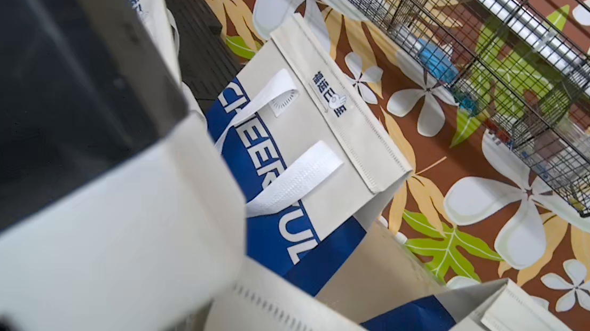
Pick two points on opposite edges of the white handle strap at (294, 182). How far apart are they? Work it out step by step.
True size ~ 8.0 cm
Opposite edges: (258, 215), (332, 150)
Apparent size = sqrt((332 - 258)**2 + (215 - 150)**2) = 98 px
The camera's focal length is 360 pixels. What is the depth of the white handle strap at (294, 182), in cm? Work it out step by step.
Distance from the camera = focal length * true size / apparent size = 360 * 8.0 / 98 = 29.4 cm
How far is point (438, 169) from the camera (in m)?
0.657
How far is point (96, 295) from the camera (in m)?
0.041
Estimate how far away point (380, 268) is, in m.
0.615
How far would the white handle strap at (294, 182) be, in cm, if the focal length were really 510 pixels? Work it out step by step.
Distance from the camera = focal length * true size / apparent size = 510 * 8.0 / 98 = 41.6 cm
